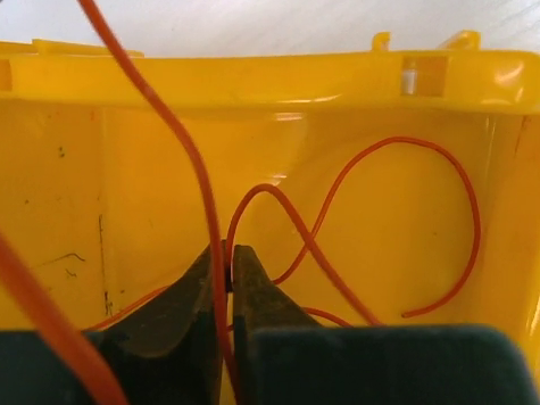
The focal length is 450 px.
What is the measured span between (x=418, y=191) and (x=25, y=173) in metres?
0.131

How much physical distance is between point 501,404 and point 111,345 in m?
0.029

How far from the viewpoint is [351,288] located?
0.555 ft

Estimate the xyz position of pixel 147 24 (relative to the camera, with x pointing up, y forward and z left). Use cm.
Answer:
(6.7, 16.3, 4.6)

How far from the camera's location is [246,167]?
0.165m

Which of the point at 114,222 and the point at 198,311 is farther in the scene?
the point at 114,222

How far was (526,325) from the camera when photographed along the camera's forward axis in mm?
119

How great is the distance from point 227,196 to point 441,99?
0.339 feet

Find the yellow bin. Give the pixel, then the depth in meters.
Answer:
[17,196], 0.139 meters

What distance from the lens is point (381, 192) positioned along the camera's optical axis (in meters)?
0.157

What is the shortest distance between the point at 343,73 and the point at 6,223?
0.376 feet

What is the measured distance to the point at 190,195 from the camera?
17.3 centimetres

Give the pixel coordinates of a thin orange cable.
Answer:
(165, 116)

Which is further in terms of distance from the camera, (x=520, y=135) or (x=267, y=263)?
(x=267, y=263)

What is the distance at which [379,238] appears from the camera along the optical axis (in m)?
0.161

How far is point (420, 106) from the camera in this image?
80 mm

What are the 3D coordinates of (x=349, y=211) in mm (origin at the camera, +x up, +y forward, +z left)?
(-3, 161, -28)

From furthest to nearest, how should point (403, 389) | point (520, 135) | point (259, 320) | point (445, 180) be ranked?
point (445, 180) → point (520, 135) → point (259, 320) → point (403, 389)

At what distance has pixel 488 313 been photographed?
14.3cm
